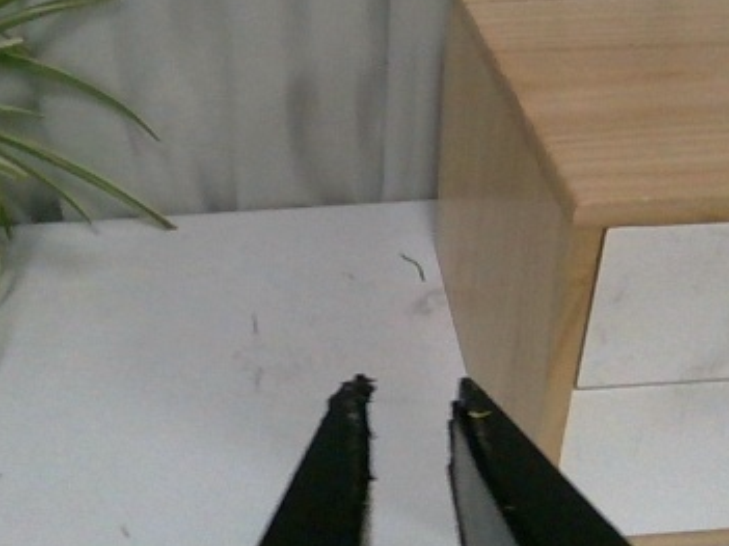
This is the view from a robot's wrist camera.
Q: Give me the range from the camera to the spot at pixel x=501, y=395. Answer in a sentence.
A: I'd estimate 0.419 meters.
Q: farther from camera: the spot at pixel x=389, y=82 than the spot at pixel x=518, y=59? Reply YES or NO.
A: YES
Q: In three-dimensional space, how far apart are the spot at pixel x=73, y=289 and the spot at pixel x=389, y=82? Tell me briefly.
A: Best guess: 0.269 meters.
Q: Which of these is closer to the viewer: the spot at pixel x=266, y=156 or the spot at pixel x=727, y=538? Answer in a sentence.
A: I'd say the spot at pixel x=727, y=538.
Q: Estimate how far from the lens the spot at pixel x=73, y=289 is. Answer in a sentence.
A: It's roughly 0.578 meters from the lens.
